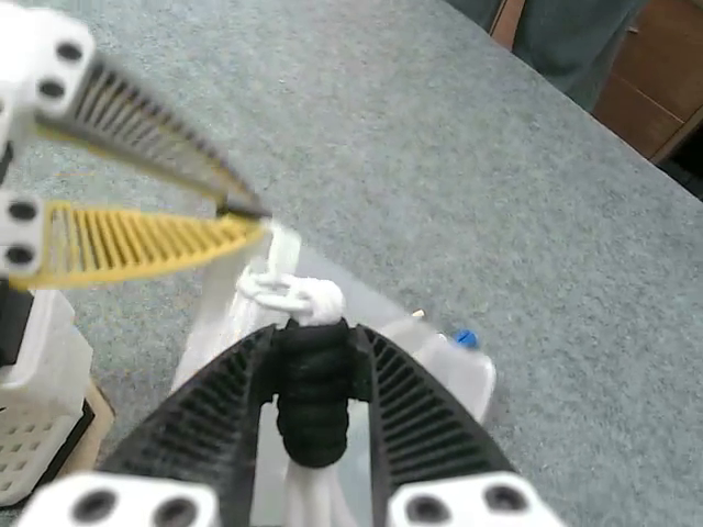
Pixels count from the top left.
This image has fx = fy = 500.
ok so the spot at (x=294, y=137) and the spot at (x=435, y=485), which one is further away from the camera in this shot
spot at (x=294, y=137)
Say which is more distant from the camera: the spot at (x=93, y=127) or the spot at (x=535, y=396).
spot at (x=535, y=396)
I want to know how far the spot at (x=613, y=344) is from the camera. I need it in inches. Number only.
14.5
